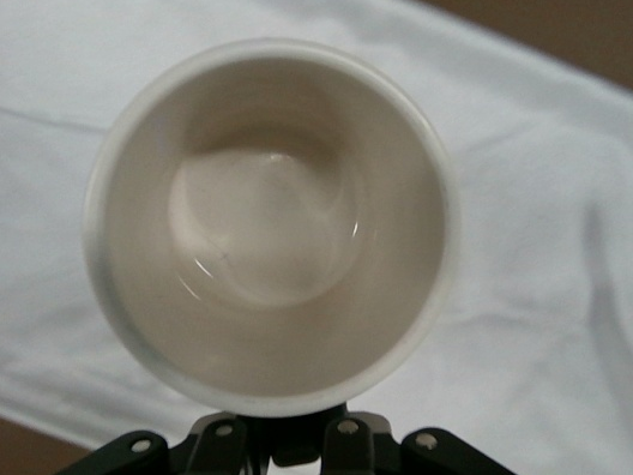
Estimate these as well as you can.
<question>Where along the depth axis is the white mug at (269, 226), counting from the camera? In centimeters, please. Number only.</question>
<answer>18.6</answer>
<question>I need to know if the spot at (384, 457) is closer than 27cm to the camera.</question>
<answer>Yes.</answer>
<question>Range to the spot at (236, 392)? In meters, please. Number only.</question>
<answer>0.128</answer>
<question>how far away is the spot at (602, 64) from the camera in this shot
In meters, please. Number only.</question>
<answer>0.301</answer>
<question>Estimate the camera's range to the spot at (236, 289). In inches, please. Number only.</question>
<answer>7.3</answer>
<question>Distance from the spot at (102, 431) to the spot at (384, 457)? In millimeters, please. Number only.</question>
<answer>259</answer>
